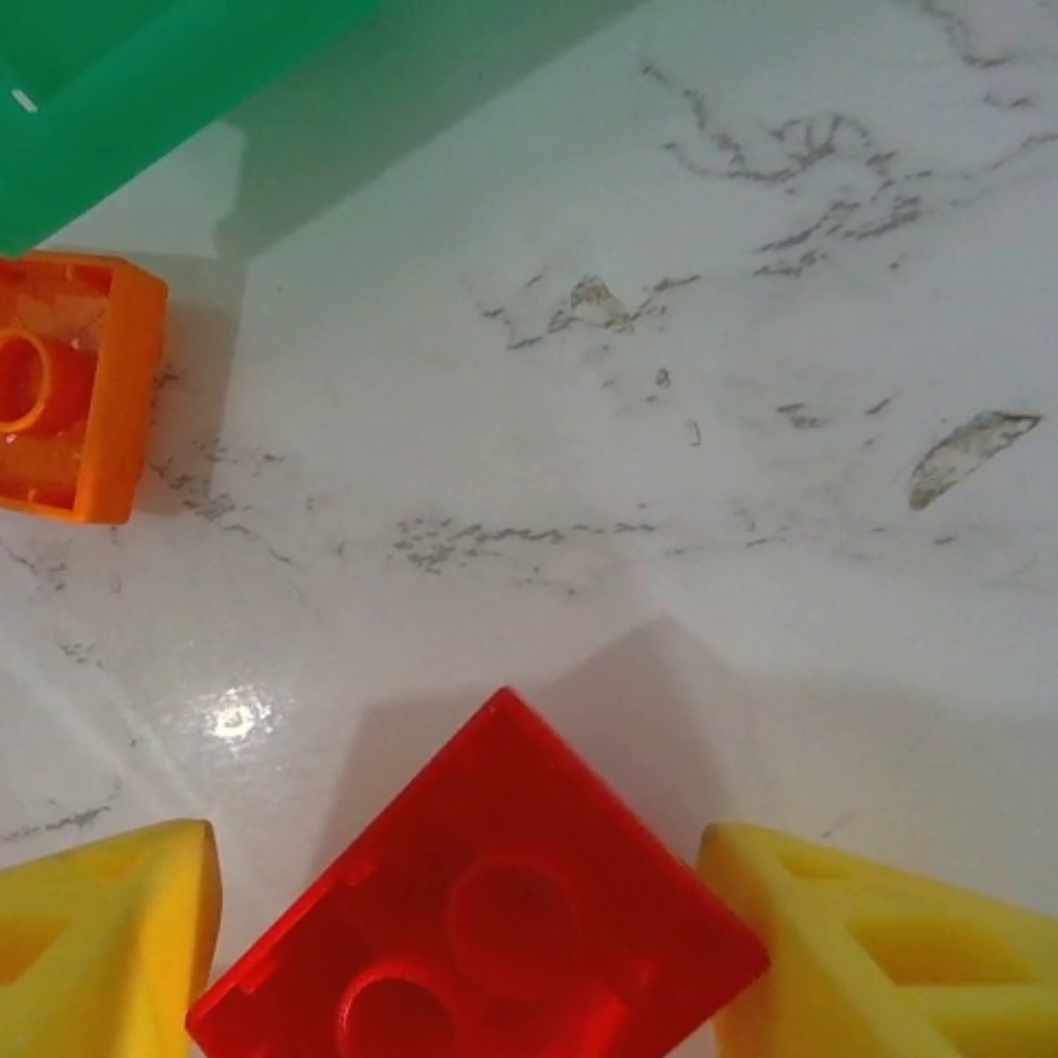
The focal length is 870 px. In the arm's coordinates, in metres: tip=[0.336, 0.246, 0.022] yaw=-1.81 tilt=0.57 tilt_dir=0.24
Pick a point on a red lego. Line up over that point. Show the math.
Red lego: at (505, 915)
Where the gripper would land: (459, 870)
Offset right in the image ~ 0.008 m
Offset up in the image ~ 0.000 m
Image right, in the arm's axes = (cos(yaw), sin(yaw)) = (cos(-1.81), sin(-1.81)) = (-0.237, -0.972)
Image up, in the arm's axes = (-sin(yaw), cos(yaw)) = (0.972, -0.237)
Move = offset right * image right + offset up * image up = 0.008 * (-0.237, -0.972) + 0.000 * (0.972, -0.237) = (-0.002, -0.008) m
Target = tip + move = (0.336, 0.246) + (-0.002, -0.008) = (0.334, 0.238) m
Distance to move = sqrt((-0.002)**2 + (-0.008)**2) = 0.008 m
Lined up already (within 0.02 m)? 0.008 < 0.02, so yes
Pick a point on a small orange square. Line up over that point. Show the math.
Small orange square: at (29, 353)
Where the gripper would land: (459, 870)
Offset right in the image ~ -0.056 m
Offset up in the image ~ 0.060 m
Image right, in the arm's axes = (cos(yaw), sin(yaw)) = (cos(-1.81), sin(-1.81)) = (-0.237, -0.972)
Image up, in the arm's axes = (-sin(yaw), cos(yaw)) = (0.972, -0.237)
Move = offset right * image right + offset up * image up = -0.056 * (-0.237, -0.972) + 0.060 * (0.972, -0.237) = (0.072, 0.040) m
Target = tip + move = (0.336, 0.246) + (0.072, 0.040) = (0.408, 0.286) m
Distance to move = sqrt(0.072**2 + 0.040**2) = 0.082 m
Lined up already (within 0.02 m)? 0.082 >= 0.02, so no
